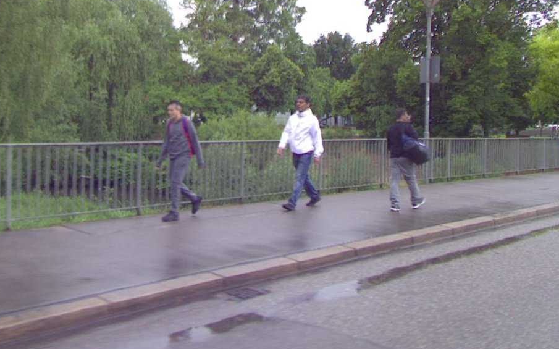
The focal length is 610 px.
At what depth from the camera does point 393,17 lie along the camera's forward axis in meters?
48.5

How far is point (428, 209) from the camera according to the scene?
10219 millimetres

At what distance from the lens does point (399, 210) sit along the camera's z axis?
996cm

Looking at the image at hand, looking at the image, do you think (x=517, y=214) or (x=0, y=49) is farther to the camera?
(x=0, y=49)

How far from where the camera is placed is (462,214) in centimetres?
976

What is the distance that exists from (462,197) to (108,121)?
51641mm

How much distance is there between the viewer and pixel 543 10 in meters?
46.9

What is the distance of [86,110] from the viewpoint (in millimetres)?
52410

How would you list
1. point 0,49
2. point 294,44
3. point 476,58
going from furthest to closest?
point 294,44
point 476,58
point 0,49

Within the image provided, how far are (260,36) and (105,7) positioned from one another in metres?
23.3

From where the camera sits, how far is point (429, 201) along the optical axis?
1105cm

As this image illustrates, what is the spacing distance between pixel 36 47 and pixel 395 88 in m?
38.3

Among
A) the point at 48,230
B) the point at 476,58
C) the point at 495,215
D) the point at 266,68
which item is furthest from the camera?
the point at 266,68

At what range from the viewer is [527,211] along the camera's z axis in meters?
10.6

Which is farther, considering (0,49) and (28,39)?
(28,39)

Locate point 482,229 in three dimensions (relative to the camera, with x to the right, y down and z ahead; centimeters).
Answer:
(282, 72, 922)

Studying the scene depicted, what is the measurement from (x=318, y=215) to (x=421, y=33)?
4300cm

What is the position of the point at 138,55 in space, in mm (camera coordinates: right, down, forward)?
(-14423, -11679, 60891)

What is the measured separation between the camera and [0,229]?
22.3m

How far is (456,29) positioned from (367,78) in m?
10.6

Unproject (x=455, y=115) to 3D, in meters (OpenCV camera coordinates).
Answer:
(13.00, -4.40, 47.94)

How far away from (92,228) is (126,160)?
1461 cm
